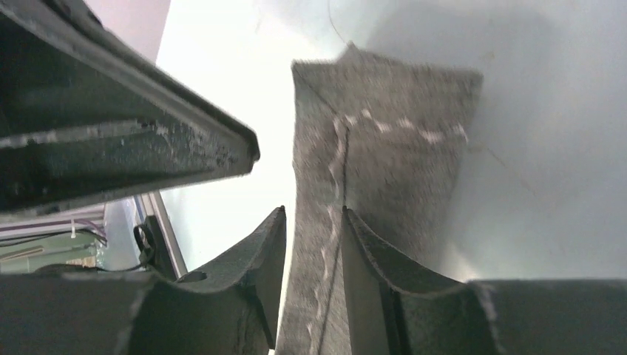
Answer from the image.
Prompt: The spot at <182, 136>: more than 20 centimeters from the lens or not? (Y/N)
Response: N.

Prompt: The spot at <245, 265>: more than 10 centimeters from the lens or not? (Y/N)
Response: N.

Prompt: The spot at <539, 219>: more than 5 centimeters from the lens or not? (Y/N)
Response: Y.

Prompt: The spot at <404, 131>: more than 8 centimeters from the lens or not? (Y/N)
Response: Y.

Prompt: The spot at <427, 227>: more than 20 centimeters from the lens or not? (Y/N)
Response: N.

